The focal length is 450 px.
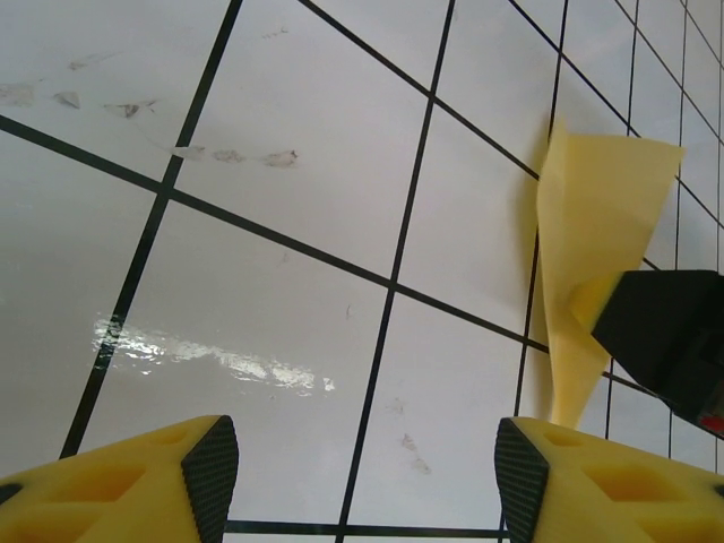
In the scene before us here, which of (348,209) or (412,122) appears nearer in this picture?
(348,209)

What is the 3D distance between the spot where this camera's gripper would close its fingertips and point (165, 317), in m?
0.083

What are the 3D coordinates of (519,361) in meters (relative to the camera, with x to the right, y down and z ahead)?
(0.088, 0.048, 0.247)

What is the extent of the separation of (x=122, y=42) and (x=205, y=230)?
6.5 centimetres

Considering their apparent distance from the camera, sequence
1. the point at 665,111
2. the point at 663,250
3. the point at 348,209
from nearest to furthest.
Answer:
1. the point at 348,209
2. the point at 663,250
3. the point at 665,111

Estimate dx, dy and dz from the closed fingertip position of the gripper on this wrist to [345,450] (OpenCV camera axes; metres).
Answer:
(-0.007, 0.036, 0.084)

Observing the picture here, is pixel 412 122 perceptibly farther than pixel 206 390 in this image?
Yes

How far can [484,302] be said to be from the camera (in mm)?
234

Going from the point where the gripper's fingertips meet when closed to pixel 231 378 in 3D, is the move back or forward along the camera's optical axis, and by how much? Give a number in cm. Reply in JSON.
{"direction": "forward", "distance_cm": 6.0}

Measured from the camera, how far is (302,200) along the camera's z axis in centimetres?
17.6

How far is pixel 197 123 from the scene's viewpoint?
15.4 cm

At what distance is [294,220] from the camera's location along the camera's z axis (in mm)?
173

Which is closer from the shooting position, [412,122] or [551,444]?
[551,444]

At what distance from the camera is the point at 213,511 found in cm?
8.2

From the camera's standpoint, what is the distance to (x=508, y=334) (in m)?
0.243

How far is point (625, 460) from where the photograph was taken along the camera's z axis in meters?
0.070

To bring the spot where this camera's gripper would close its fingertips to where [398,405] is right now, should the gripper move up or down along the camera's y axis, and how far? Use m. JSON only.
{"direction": "down", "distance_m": 0.023}

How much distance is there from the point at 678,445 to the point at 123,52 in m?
0.448

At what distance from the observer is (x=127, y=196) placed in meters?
0.139

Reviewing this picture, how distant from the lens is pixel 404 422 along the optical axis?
195 mm

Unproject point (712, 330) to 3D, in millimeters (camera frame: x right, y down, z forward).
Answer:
(151, 24, 190)

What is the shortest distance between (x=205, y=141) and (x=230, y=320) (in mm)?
63

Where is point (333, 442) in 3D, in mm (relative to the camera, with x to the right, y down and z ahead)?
(-10, 66, 174)

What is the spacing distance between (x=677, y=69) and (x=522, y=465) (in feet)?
1.654

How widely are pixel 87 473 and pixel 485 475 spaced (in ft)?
0.653

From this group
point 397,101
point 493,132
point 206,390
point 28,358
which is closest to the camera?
point 28,358
